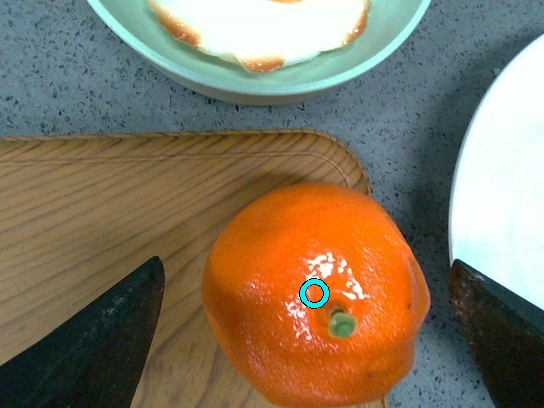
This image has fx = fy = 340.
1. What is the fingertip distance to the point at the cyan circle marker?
1.2 cm
